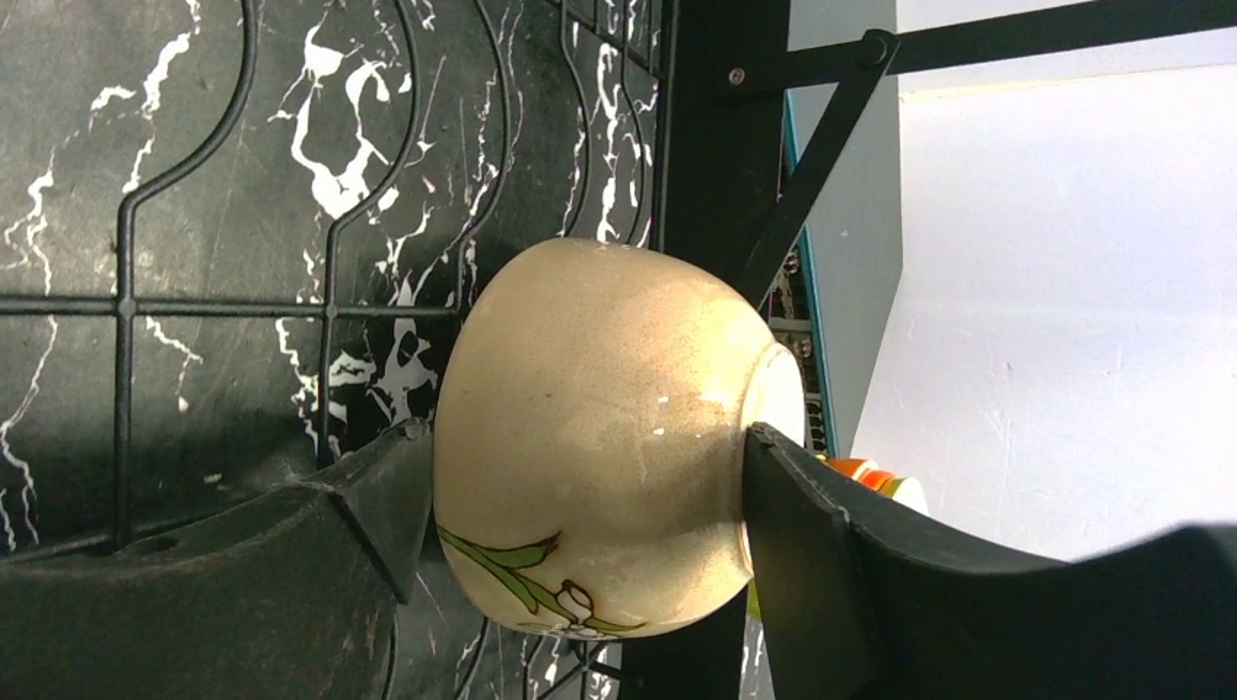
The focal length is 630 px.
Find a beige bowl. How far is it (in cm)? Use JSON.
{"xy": [620, 365], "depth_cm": 12.9}
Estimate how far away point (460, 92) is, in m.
0.184
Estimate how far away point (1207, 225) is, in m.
0.550
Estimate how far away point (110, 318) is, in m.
0.117
